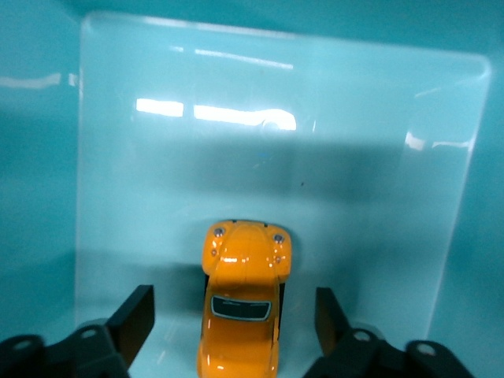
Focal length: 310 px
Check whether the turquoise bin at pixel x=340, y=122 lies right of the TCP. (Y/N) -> Y
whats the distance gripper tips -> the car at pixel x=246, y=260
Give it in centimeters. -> 3 cm
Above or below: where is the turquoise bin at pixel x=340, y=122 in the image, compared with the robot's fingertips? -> above
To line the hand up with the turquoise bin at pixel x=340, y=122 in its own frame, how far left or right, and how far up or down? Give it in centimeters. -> right 6 cm / up 10 cm
